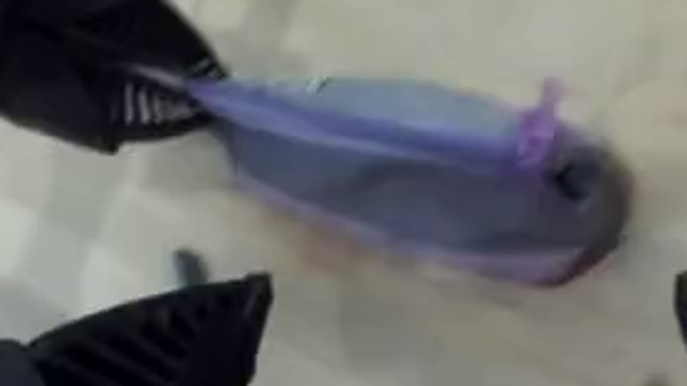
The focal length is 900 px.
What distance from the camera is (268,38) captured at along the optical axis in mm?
575

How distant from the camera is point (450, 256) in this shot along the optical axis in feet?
1.452

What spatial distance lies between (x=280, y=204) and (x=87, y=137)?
110mm

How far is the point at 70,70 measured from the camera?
0.449 meters

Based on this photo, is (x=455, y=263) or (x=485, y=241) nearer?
(x=485, y=241)

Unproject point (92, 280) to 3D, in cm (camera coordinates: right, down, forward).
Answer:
(-15.5, 5.5, 59.3)

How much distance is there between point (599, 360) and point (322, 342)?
15.4 cm

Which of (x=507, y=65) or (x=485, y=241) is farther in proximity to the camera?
(x=507, y=65)

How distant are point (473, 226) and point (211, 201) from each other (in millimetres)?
204

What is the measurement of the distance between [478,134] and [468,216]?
0.046 metres

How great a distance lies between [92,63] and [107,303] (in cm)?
18.2

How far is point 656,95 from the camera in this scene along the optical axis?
0.434m

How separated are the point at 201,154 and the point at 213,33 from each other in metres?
0.082

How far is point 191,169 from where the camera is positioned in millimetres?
576

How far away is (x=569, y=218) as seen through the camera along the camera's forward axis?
391mm

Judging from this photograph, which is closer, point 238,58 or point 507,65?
point 507,65

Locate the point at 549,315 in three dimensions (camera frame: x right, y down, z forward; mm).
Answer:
(100, 60, 430)

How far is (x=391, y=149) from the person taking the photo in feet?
1.286

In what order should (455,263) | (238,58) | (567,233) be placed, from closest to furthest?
(567,233), (455,263), (238,58)

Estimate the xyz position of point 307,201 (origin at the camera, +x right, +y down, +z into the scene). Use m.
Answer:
(-0.018, 0.005, 0.476)

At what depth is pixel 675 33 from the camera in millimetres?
438

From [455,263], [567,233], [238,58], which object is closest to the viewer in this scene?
[567,233]

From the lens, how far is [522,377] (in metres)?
0.430
